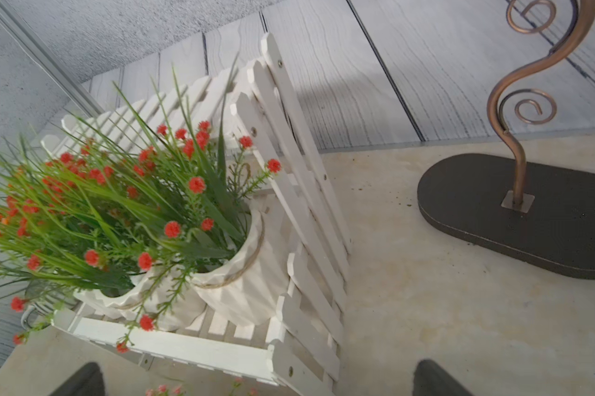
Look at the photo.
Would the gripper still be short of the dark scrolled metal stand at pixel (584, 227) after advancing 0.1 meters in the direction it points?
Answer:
Yes
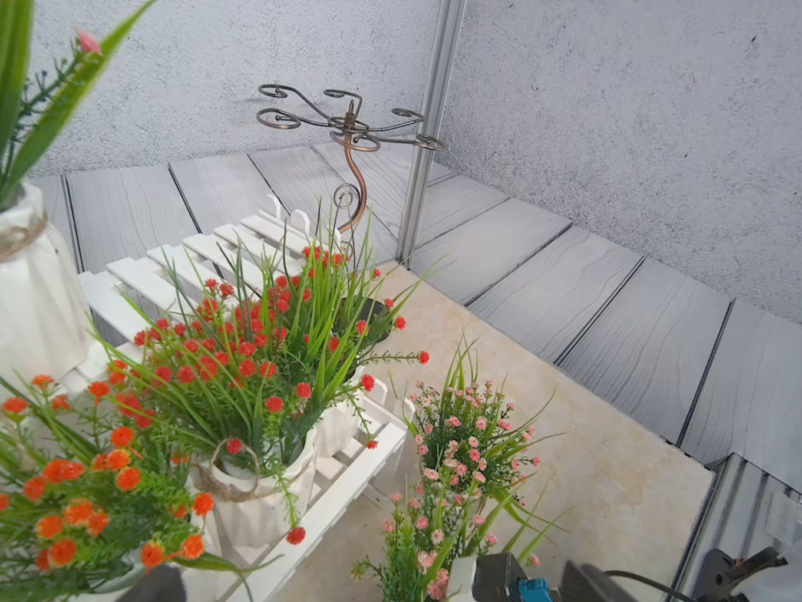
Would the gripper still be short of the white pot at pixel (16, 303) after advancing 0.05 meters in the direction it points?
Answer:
Yes
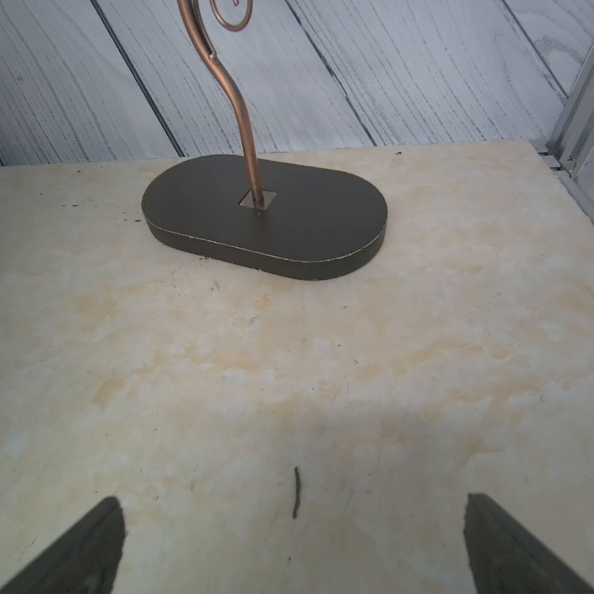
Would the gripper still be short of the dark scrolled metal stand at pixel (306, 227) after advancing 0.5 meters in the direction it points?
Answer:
No
